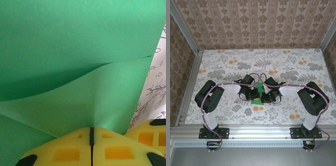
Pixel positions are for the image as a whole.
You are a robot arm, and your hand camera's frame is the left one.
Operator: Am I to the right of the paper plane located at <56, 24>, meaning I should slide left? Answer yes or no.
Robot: Yes.
